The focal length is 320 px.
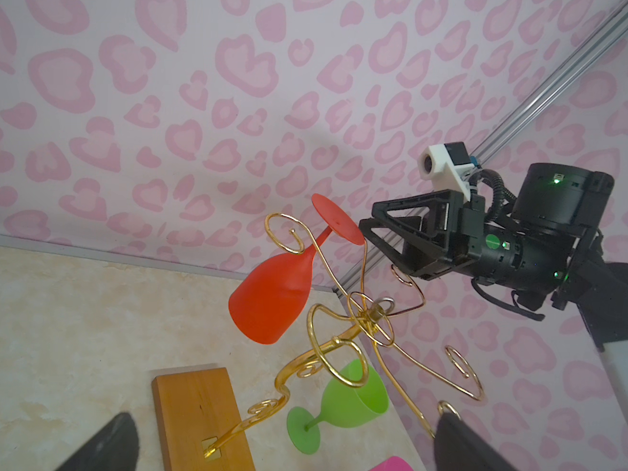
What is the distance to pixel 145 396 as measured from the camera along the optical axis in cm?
41.9

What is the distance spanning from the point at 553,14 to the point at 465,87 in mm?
177

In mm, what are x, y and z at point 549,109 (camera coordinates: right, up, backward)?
(514, 258, -778)

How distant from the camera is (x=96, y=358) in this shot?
1.333 ft

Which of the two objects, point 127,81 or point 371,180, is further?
point 371,180

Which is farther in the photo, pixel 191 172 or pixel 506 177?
pixel 506 177

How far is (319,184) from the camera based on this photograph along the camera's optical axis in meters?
0.683

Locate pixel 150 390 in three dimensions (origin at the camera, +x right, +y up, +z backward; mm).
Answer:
(-237, -207, -430)

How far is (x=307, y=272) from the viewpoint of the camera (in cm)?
38.4

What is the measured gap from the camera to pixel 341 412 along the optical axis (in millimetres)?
484

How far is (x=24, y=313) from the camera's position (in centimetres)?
38.1

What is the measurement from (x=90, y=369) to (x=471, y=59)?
794 mm

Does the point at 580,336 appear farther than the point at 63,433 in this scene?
Yes

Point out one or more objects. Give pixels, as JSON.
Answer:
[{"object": "red wine glass", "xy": [272, 299]}, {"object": "wine glass rack", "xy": [203, 448]}]

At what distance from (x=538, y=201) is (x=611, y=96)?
0.558 m

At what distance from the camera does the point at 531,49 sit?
0.690m

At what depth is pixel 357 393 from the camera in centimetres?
50.9

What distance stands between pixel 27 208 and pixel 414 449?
0.881 meters
